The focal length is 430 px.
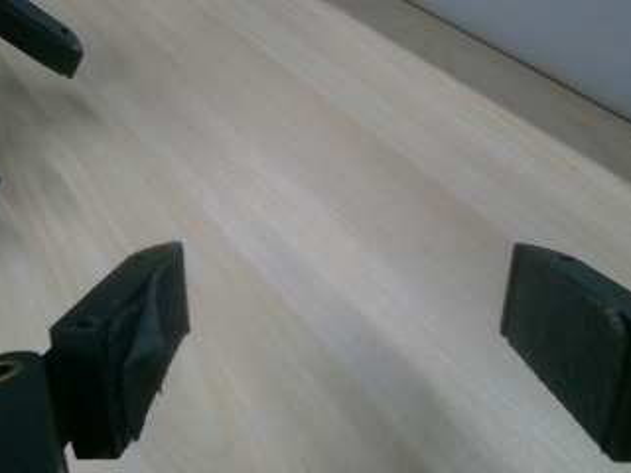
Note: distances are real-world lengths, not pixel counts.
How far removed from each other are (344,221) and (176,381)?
0.086 m

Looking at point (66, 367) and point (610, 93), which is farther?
point (610, 93)

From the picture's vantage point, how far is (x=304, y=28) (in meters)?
0.234

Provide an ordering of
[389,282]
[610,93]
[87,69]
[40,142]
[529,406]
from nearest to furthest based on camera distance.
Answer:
[529,406], [389,282], [610,93], [40,142], [87,69]

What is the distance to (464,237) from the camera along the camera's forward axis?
168 millimetres

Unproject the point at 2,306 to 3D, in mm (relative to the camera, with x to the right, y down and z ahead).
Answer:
(-123, 28, 165)

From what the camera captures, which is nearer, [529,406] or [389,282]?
[529,406]

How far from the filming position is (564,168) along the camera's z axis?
0.180 metres

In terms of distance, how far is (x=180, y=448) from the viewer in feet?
0.450

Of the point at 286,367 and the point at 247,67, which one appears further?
the point at 247,67

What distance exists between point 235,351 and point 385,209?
8.1cm

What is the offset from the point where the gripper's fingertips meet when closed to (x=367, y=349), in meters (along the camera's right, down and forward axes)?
(0.012, 0.033, 0.037)

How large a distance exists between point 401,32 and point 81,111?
0.559 ft

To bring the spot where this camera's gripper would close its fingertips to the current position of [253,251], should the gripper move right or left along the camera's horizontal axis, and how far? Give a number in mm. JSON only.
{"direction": "left", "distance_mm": 31}

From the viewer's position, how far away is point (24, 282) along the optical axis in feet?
0.556

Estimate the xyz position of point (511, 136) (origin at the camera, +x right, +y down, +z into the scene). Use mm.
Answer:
(86, -44, 190)

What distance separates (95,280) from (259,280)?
6.6cm

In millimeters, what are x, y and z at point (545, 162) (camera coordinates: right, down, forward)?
(97, -31, 182)

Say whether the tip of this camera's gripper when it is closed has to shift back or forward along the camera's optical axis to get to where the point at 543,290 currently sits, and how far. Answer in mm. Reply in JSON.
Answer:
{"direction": "back", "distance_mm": 27}

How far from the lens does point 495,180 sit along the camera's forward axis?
0.589 ft

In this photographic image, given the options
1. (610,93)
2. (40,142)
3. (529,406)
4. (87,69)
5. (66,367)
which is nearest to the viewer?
(66,367)

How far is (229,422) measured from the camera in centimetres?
14.0

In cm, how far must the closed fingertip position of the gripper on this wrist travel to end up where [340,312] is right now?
4.9

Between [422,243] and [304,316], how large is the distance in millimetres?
54

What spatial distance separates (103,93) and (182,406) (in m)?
0.166

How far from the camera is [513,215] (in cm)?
17.1

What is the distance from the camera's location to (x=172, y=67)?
22.5 centimetres
